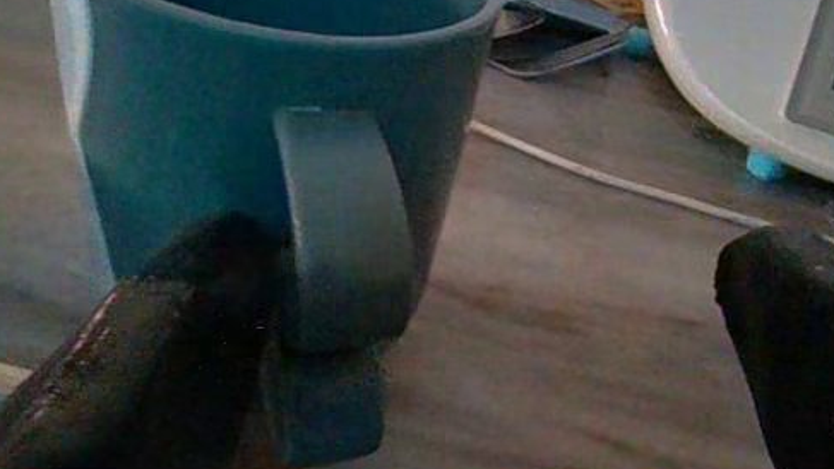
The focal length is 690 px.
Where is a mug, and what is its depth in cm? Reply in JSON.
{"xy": [271, 59], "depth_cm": 9.0}
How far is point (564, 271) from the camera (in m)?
0.213
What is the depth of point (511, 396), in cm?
16.8
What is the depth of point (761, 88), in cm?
27.8
